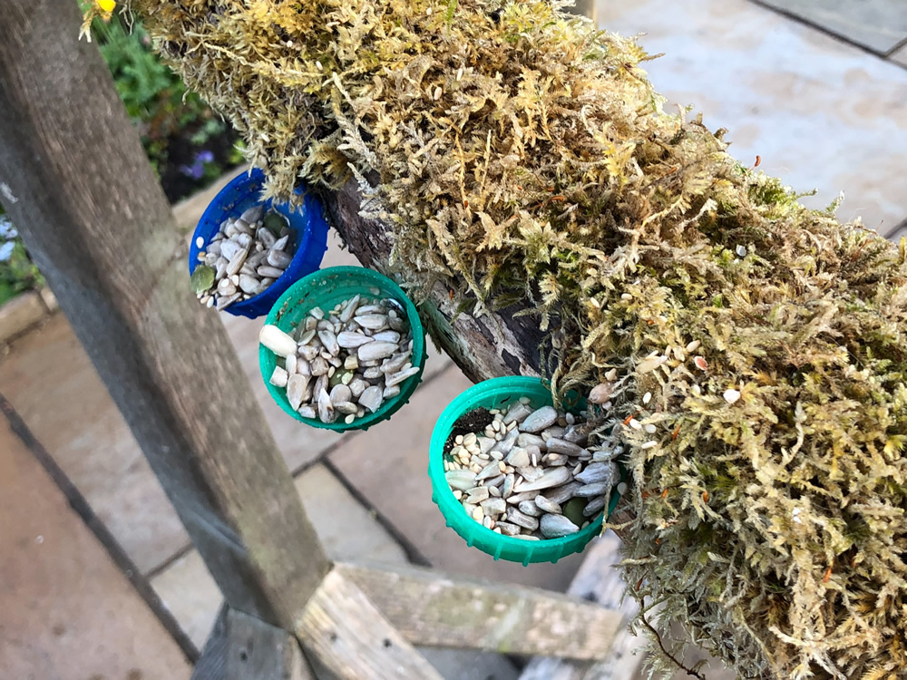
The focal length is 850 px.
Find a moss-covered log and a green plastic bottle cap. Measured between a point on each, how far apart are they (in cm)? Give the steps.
Moss-covered log: pixel (443, 305), depth ≈ 19.9 cm
Green plastic bottle cap: pixel (453, 507), depth ≈ 17.8 cm
Gap across the image ≈ 4.3 cm
Depth gap = 19.9 - 17.8 = 2.1 cm
Total distance = √(gap across the image² + depth gap²) = √(4.3² + 2.1²) = 4.8 cm
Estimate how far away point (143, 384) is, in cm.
19.0
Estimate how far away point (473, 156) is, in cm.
18.3
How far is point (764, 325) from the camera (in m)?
0.166
